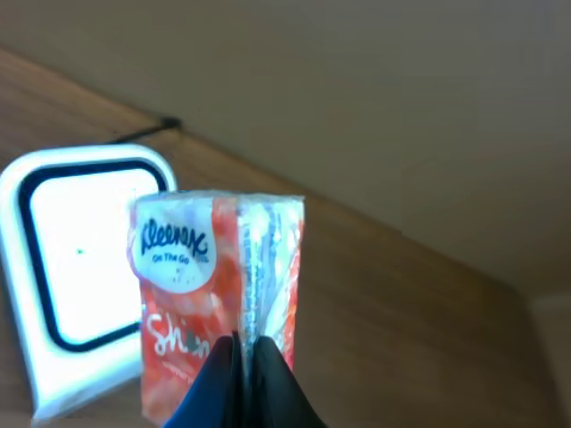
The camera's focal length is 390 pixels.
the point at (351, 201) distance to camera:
44.0 cm
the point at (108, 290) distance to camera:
17.6 cm
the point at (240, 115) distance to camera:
32.5 cm
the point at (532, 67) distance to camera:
28.8 cm
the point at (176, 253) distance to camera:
10.0 cm
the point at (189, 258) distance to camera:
9.8 cm
